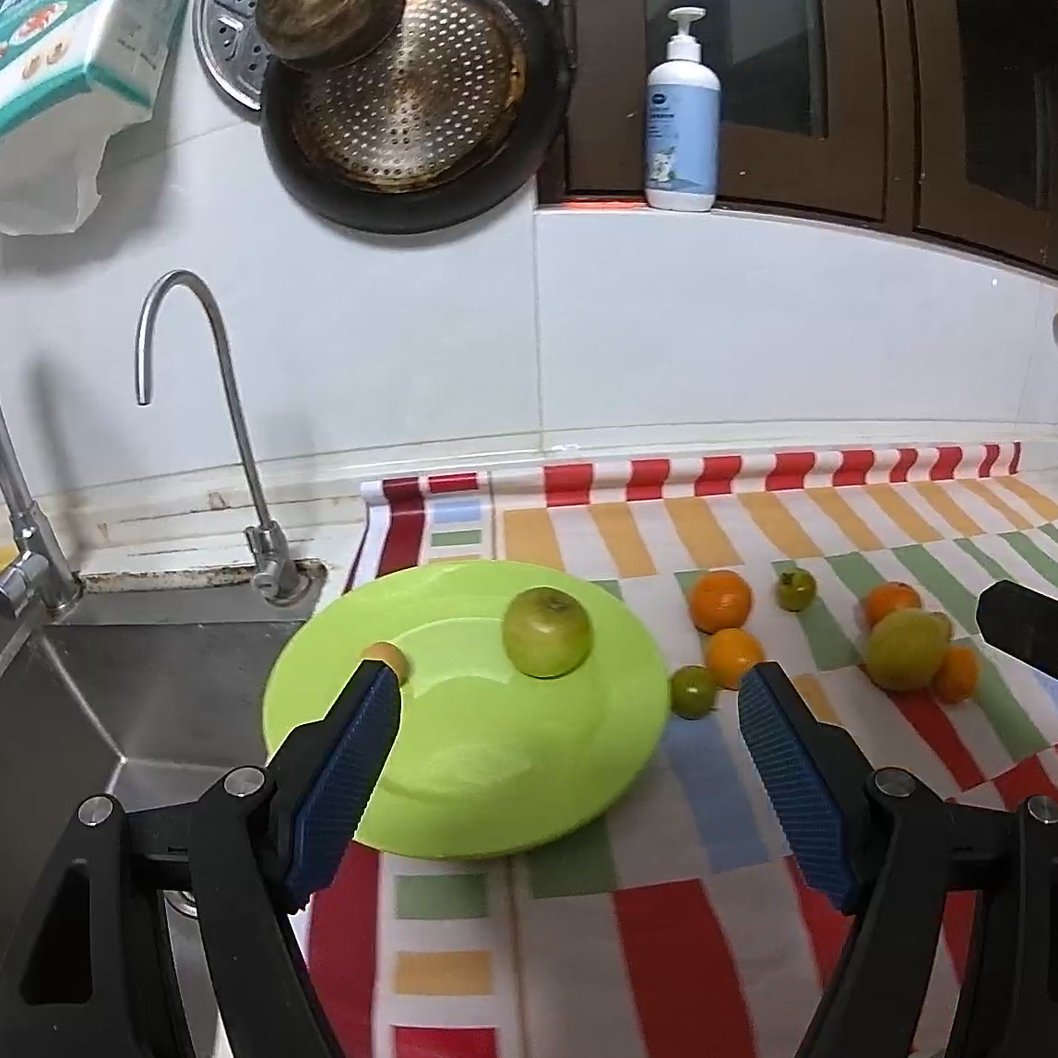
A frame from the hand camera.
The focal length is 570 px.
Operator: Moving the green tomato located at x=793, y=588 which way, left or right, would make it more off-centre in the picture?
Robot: Right.
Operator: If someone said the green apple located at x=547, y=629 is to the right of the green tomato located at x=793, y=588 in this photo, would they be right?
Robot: No.
